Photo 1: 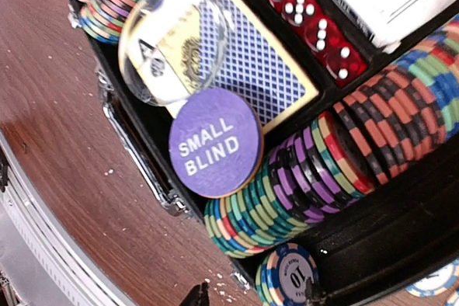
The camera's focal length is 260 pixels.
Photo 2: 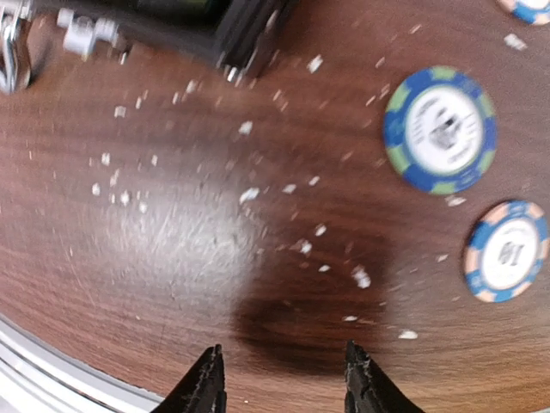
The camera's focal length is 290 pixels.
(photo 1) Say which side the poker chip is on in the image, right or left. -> right
